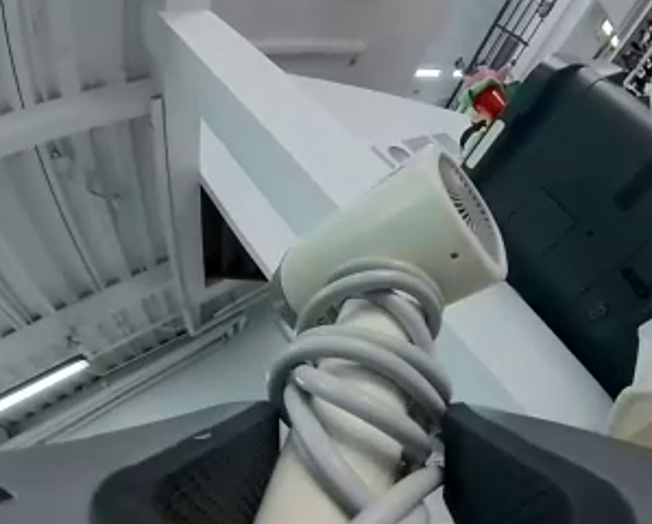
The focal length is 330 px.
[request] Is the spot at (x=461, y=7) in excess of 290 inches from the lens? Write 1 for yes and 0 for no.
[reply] 0
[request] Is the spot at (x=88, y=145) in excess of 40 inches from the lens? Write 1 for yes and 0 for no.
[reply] 1
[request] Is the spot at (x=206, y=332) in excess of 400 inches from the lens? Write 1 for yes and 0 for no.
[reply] 0
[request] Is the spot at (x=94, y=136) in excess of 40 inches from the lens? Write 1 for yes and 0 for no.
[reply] 1
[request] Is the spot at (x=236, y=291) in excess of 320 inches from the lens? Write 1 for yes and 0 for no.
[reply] 0
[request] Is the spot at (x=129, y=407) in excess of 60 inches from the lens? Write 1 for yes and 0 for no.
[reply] 1
